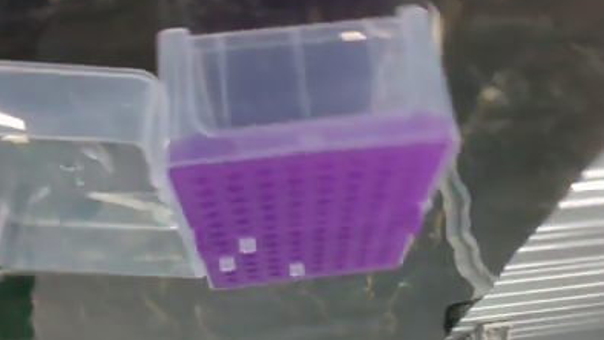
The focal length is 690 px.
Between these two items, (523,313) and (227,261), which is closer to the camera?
(227,261)

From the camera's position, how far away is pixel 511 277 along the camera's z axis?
0.515m

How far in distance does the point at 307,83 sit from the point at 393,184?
0.137 feet

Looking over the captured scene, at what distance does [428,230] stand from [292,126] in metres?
0.221

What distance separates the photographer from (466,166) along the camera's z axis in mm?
313

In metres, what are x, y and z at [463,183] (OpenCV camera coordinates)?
(0.078, 0.006, 0.331)

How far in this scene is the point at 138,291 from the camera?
0.423 metres

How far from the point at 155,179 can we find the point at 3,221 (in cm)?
12.5

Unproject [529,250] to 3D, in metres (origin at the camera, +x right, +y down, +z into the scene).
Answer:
(0.150, 0.053, 0.453)

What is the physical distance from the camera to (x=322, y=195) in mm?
210

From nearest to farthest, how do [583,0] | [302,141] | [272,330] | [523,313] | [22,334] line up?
[302,141] → [583,0] → [22,334] → [272,330] → [523,313]

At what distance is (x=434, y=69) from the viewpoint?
19.5cm

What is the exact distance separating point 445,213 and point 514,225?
0.195ft

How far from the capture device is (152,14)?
0.627 ft

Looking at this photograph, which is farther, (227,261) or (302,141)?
(227,261)

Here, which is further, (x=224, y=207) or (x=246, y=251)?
(x=246, y=251)

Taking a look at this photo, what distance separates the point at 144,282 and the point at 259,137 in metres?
0.248

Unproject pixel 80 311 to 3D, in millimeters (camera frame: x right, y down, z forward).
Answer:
(-142, 91, 445)

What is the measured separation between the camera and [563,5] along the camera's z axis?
20.9 centimetres

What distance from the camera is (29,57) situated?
0.203 metres

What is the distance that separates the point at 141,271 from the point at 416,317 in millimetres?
351

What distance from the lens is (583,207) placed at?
1.277ft

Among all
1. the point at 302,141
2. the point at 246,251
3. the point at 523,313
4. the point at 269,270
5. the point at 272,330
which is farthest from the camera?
the point at 523,313
